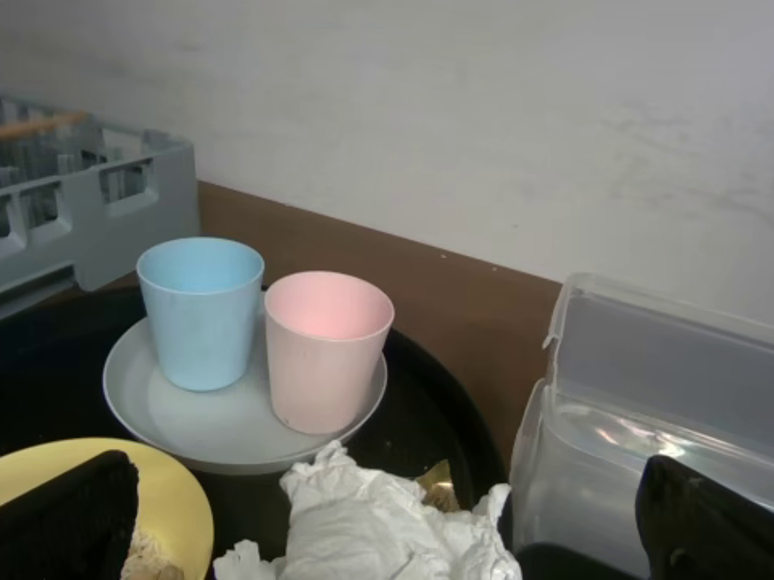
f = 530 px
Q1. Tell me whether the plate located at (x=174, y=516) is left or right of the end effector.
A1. left

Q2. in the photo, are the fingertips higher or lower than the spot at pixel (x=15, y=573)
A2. higher

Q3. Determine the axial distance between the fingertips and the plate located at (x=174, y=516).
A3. 9.9cm

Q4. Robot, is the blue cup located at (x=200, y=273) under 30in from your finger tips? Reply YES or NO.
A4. YES

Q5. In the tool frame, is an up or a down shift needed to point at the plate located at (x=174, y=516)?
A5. down

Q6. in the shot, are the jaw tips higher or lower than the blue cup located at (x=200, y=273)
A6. lower

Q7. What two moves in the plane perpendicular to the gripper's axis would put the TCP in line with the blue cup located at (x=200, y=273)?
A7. left 12.6cm and down 6.7cm

